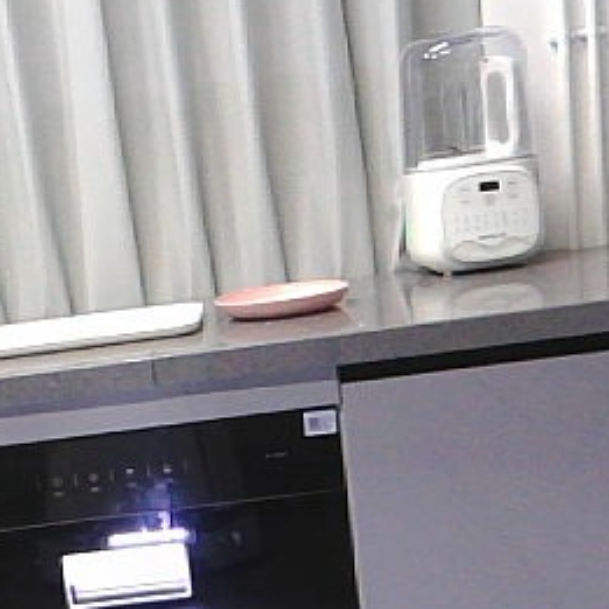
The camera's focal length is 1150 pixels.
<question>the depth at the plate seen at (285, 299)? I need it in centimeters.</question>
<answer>~159.4 cm</answer>
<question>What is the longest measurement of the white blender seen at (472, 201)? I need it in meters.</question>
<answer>~0.361 m</answer>
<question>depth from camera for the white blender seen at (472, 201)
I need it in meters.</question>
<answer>~1.791 m</answer>
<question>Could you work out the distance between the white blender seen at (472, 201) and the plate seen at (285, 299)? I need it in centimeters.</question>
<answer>~40.1 cm</answer>
